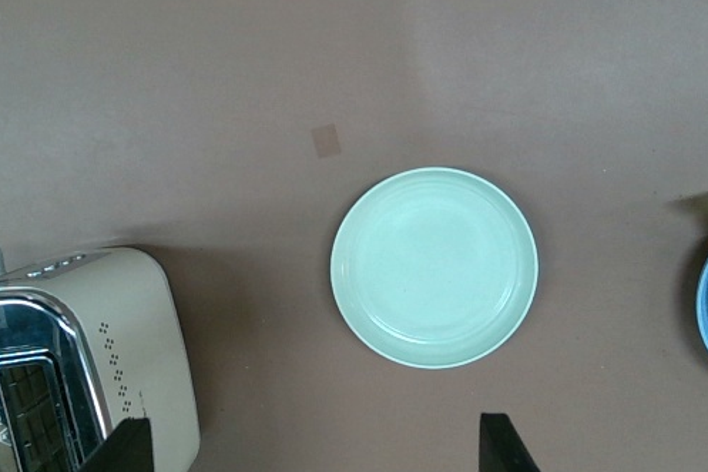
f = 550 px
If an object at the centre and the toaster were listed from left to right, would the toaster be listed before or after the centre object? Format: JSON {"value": "before"}
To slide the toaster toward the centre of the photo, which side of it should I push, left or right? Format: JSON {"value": "left"}
